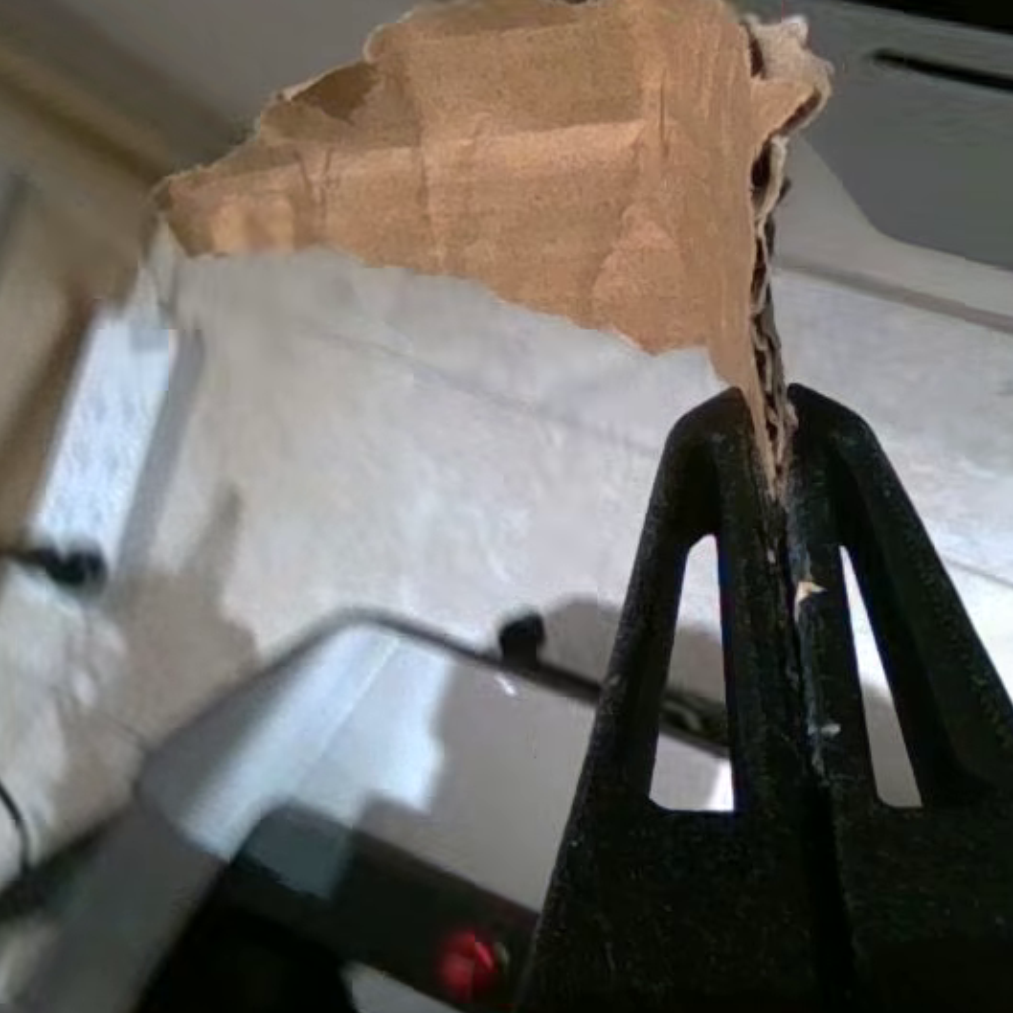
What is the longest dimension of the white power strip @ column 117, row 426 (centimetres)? 20.8 centimetres.
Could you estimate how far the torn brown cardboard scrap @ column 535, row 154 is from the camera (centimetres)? 12.5 centimetres.
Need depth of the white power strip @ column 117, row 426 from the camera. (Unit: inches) 38.7 inches.
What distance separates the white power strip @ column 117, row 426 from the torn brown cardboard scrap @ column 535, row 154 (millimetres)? 954 millimetres.
